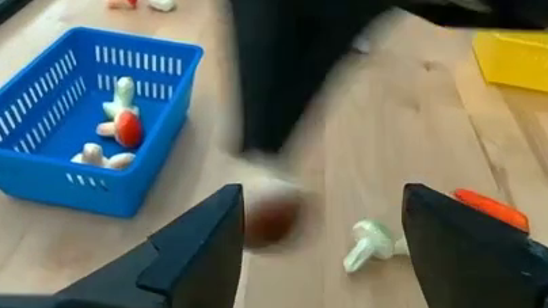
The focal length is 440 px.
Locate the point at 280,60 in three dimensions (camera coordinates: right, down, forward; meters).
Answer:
(0.002, -0.027, 0.126)

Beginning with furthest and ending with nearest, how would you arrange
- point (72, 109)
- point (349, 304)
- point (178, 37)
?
1. point (178, 37)
2. point (72, 109)
3. point (349, 304)

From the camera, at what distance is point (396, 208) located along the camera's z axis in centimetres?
32.2

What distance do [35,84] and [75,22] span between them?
0.634 ft

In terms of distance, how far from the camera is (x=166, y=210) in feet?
0.99

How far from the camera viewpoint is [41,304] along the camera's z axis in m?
0.04

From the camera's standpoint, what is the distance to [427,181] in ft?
1.13

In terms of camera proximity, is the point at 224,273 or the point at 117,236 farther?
the point at 117,236

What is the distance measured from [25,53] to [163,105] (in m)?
0.16

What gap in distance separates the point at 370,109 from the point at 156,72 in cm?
19.6

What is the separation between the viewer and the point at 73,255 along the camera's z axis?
270mm

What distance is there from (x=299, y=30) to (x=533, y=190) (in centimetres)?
30.9

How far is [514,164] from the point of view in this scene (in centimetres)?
36.9

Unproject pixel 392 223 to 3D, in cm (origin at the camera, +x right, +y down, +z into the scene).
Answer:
(8.4, 4.9, 31.0)

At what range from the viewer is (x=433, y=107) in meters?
0.42

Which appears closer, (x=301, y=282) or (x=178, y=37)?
(x=301, y=282)

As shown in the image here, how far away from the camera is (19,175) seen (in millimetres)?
269

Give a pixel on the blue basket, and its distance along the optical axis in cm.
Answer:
(71, 124), 35.3 cm
